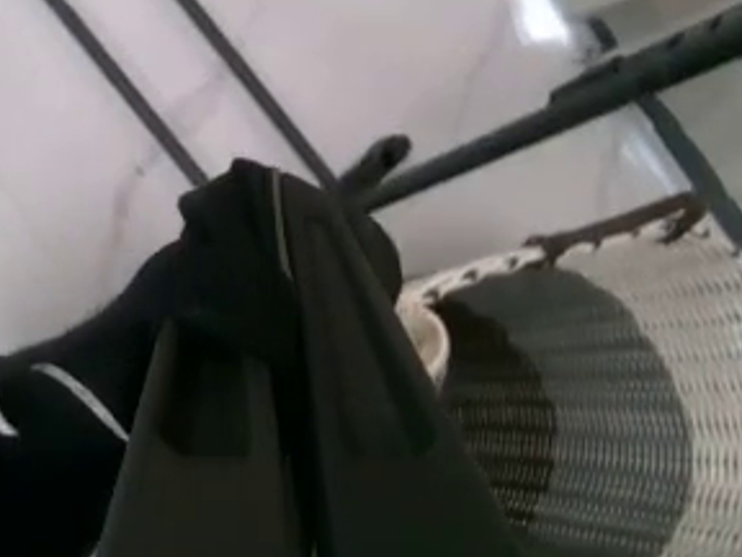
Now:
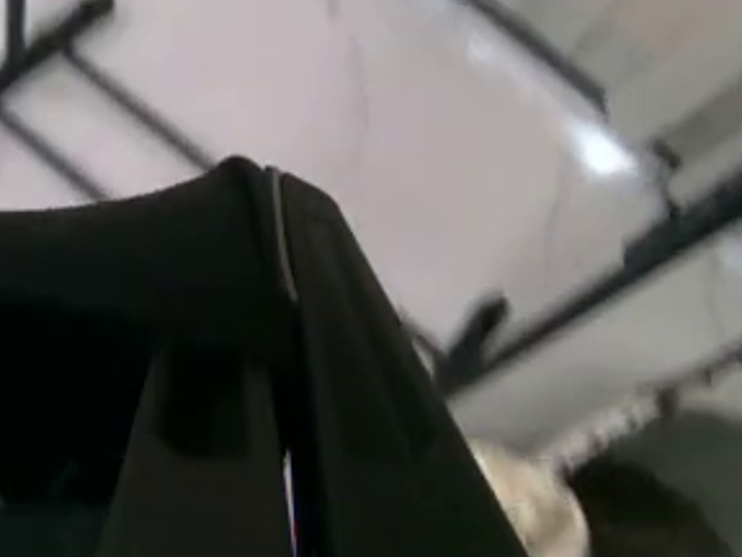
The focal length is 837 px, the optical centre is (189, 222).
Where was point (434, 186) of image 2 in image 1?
[366, 11]
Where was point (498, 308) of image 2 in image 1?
[400, 150]
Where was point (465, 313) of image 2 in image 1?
[368, 151]
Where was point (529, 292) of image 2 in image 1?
[432, 141]
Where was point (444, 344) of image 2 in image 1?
[338, 171]
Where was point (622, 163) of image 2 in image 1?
[557, 32]
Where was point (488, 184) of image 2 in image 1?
[420, 21]
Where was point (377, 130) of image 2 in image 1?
out of view
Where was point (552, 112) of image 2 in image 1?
out of view
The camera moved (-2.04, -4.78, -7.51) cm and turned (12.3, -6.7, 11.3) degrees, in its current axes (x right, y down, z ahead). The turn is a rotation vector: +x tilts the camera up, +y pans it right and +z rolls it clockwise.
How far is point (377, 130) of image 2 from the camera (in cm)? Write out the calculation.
Match in image 1: out of view, so can't triangulate
Depth by eye ≈ 127.2 cm
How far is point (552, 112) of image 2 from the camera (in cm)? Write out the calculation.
Match in image 1: out of view, so can't triangulate
Depth by eye ≈ 135.7 cm
